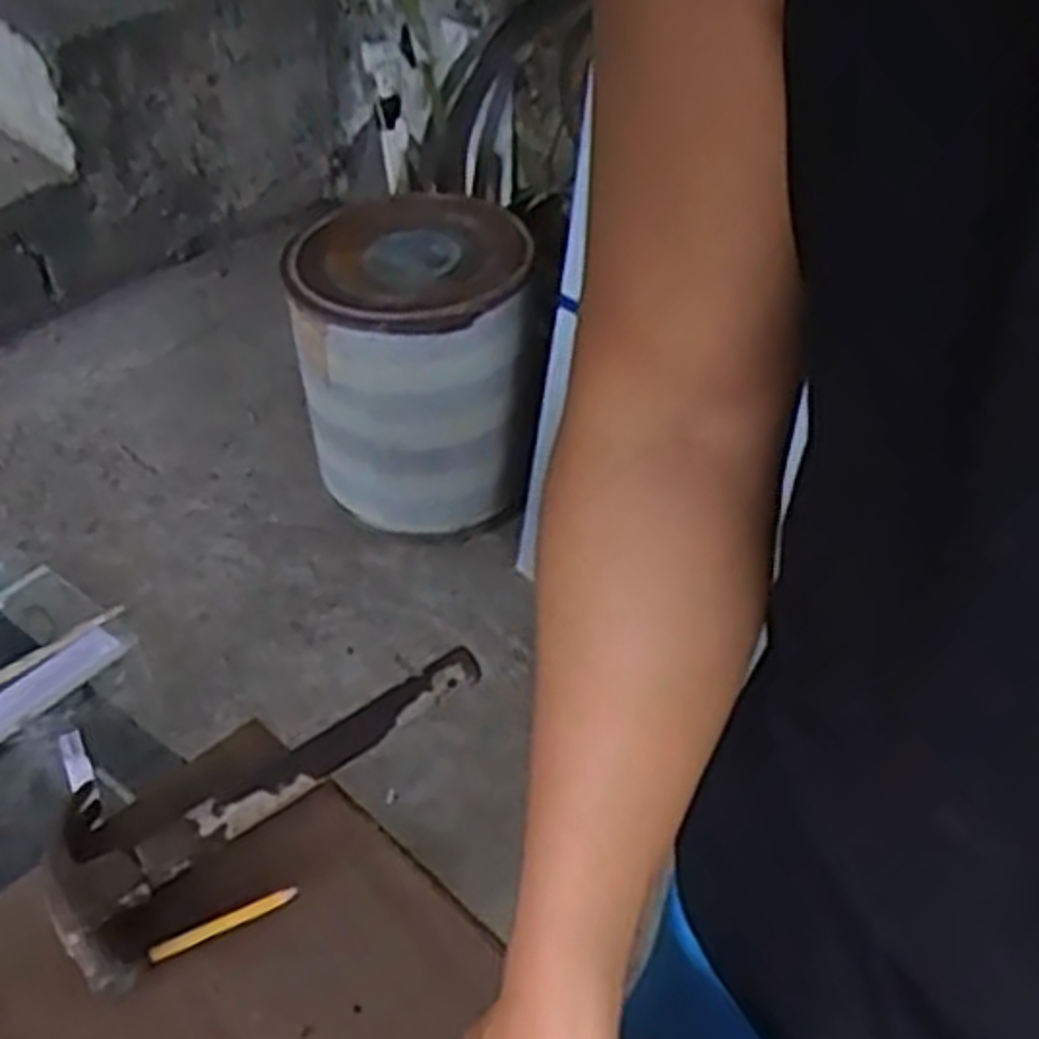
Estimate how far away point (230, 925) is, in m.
0.644
